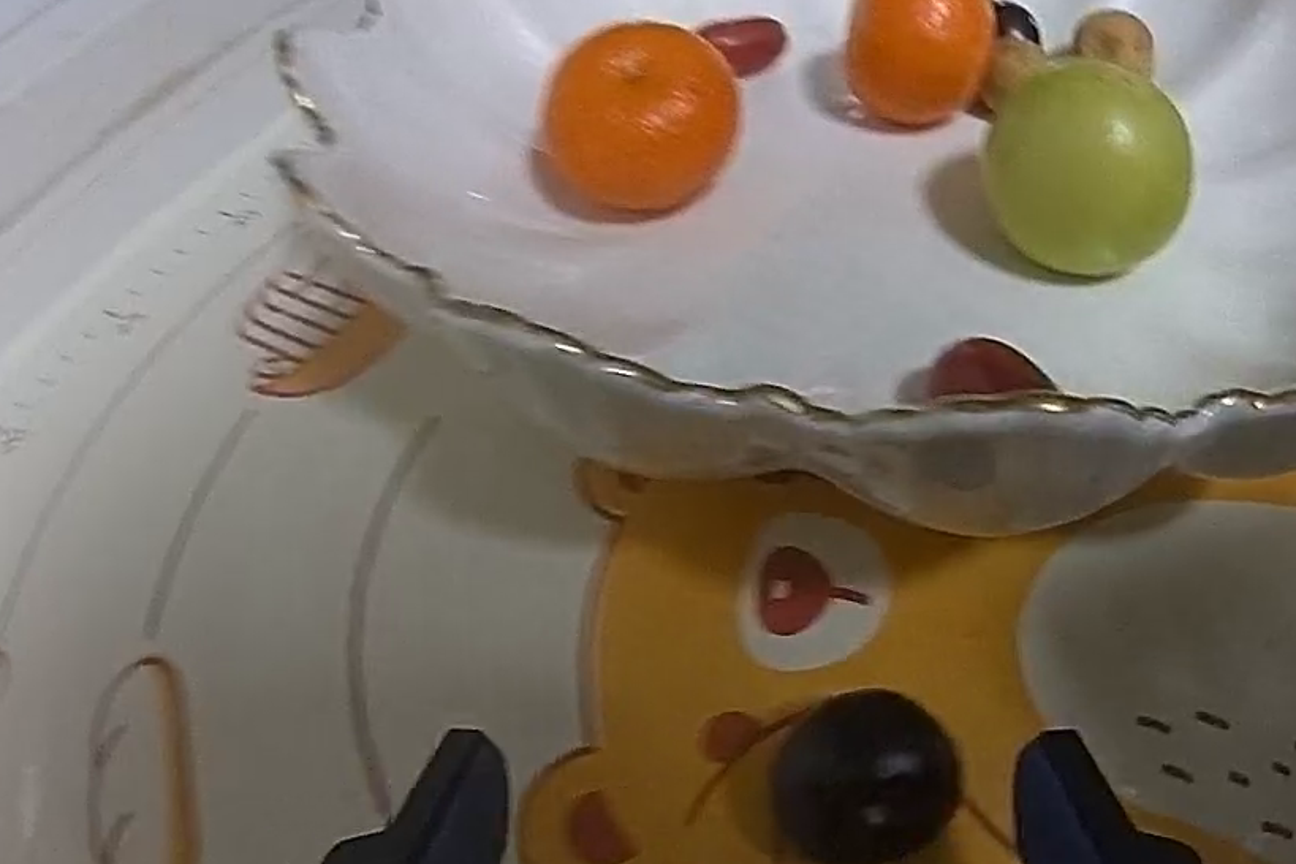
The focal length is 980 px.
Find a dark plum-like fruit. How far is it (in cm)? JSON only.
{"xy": [867, 779], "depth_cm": 12.8}
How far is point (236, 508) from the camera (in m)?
0.19
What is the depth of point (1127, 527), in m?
0.18
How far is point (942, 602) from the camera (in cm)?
17.0
